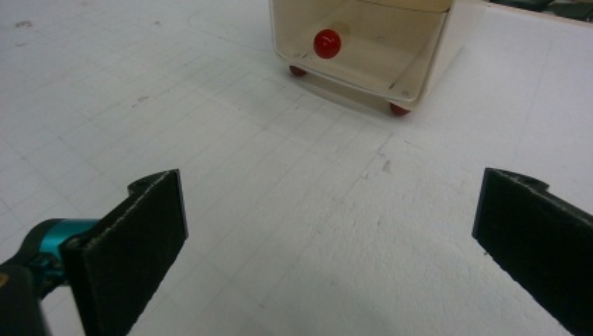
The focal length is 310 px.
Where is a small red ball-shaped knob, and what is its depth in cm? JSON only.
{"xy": [327, 41], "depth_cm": 18.4}
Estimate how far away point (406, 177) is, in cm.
18.8
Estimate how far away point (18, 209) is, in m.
0.179
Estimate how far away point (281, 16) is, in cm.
21.9
